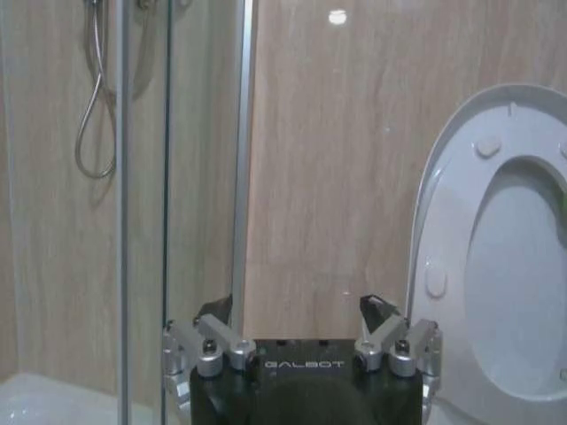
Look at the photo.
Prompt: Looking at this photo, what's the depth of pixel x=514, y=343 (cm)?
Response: Its depth is about 52 centimeters.

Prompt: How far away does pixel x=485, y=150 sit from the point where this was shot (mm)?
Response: The camera is 515 millimeters from pixel x=485, y=150.

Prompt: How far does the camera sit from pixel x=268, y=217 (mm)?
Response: Looks like 869 millimeters.

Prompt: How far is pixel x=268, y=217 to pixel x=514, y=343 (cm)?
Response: My estimate is 61 centimeters.

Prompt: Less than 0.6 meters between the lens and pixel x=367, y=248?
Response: No.

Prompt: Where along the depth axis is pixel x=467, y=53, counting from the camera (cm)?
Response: About 75 centimeters from the camera.

